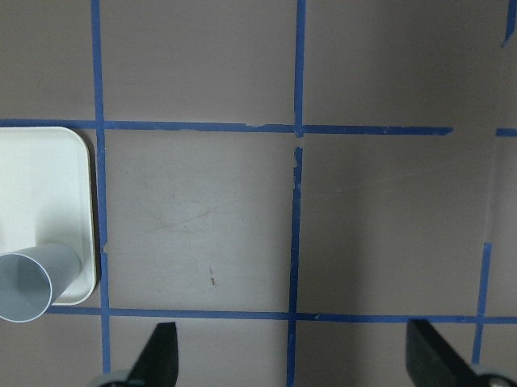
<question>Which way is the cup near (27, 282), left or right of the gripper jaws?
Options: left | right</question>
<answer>left</answer>
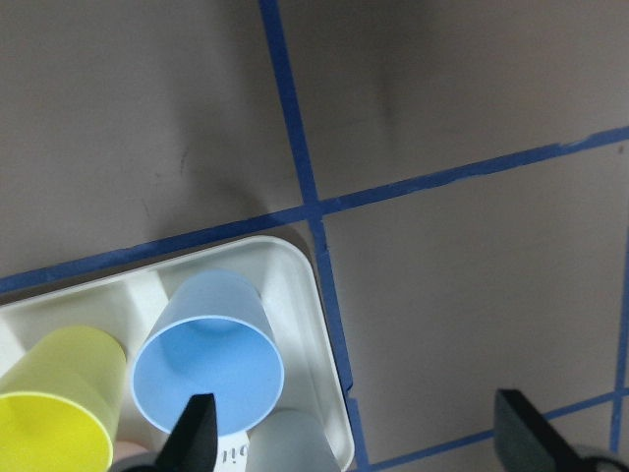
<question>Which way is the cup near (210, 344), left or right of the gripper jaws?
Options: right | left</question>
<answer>left</answer>
